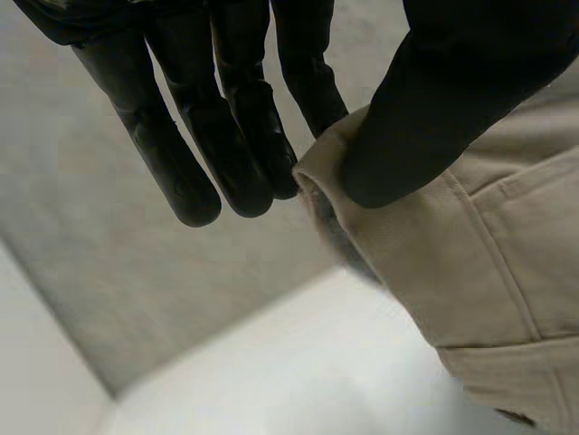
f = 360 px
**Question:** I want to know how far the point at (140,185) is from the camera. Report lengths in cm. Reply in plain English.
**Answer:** The point at (140,185) sits 64.3 cm from the camera.

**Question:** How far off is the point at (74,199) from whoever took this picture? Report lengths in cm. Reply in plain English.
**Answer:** Seen from the camera, the point at (74,199) lies at a depth of 62.5 cm.

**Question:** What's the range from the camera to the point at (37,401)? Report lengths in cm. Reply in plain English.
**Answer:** The camera is separated from the point at (37,401) by 51.5 cm.

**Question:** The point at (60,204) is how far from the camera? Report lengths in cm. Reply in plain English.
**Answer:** The distance from the camera to the point at (60,204) is 62.1 cm.

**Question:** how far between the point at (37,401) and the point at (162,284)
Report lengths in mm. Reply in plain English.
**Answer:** The segment joining the point at (37,401) and the point at (162,284) has a length of 248 mm.

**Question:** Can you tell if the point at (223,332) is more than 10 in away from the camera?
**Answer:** Yes.

